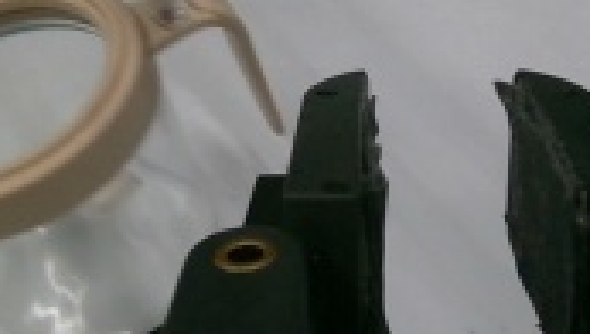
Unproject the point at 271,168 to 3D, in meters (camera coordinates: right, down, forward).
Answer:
(-0.008, 0.000, 0.279)

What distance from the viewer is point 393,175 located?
0.269 meters

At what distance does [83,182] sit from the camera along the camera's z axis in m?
0.184

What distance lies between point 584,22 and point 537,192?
0.786ft

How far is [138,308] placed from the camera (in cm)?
24.7

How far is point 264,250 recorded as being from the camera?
0.240 feet

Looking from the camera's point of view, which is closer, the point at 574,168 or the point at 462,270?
the point at 574,168

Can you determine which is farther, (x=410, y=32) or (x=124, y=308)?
(x=410, y=32)

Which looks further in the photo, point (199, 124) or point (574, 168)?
point (199, 124)

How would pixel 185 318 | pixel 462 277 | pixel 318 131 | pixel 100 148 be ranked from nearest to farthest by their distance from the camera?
pixel 185 318, pixel 318 131, pixel 100 148, pixel 462 277

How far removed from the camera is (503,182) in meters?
0.260

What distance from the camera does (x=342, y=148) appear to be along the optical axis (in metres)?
0.085

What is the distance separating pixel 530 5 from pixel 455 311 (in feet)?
0.472

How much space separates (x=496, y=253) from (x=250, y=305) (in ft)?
0.639

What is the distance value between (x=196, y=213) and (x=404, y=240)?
0.246 ft

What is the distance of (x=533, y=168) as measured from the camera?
86 mm

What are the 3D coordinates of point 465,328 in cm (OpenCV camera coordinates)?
(5.4, 5.0, 23.4)

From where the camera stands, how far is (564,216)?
0.245 ft

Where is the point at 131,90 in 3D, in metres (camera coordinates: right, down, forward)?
(-0.040, -0.019, 0.188)

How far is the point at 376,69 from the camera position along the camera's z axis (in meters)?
0.299

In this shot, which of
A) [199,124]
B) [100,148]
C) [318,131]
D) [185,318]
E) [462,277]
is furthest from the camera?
[199,124]

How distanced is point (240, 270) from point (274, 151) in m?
0.214
